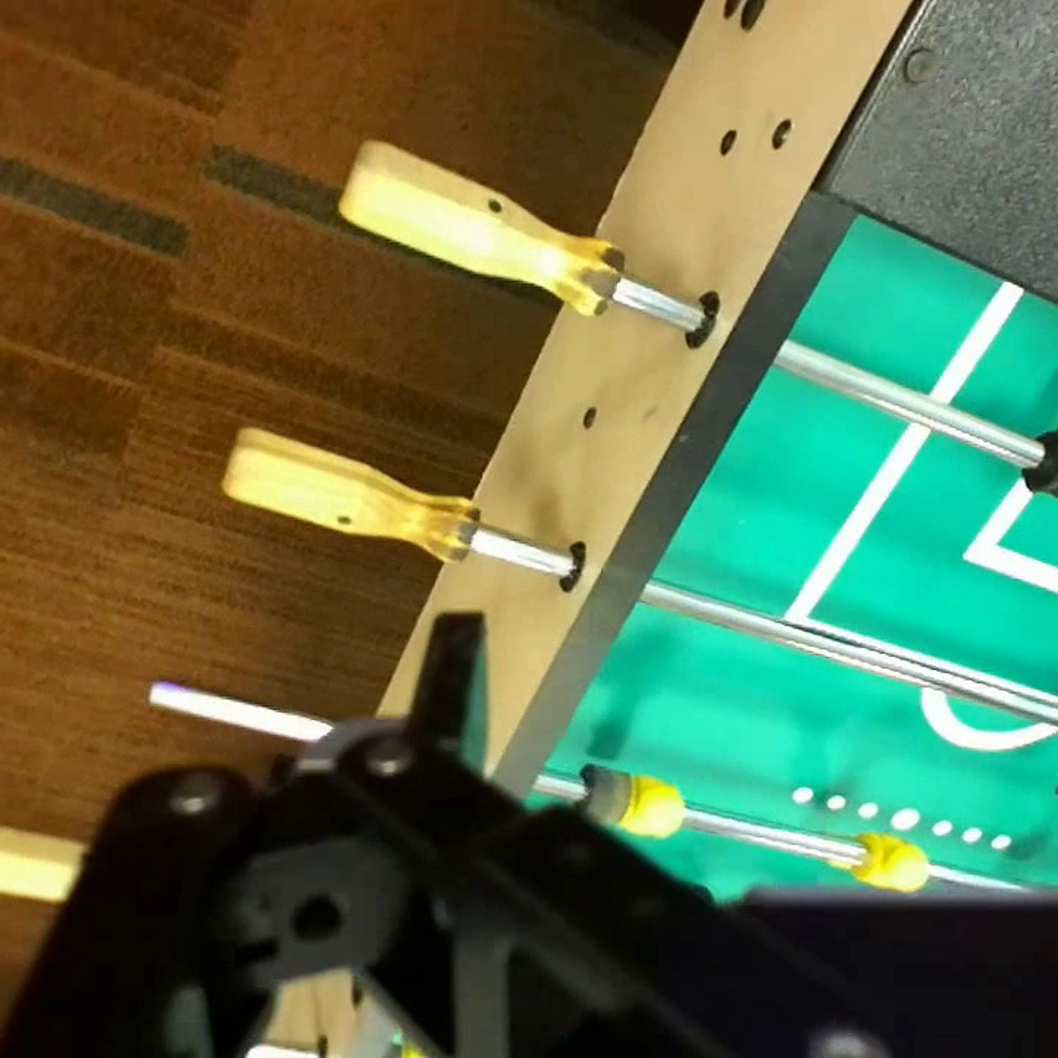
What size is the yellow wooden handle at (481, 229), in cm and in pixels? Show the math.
True span ≈ 12.2 cm
Edges: (350, 175), (614, 285)
Span in the image = √((614 - 350)² + (285 - 175)²) = 286 px
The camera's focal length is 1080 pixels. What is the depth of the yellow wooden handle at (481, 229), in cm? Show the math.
Depth = focal length × true span / span in the image = 1080 × 12.2 / 286 = 46.1 cm
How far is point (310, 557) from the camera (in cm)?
155.1
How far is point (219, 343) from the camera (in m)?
1.38
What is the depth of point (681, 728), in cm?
77.5
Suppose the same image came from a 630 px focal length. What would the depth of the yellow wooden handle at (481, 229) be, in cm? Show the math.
Depth = focal length × true span / span in the image = 630 × 12.2 / 286 = 26.9 cm
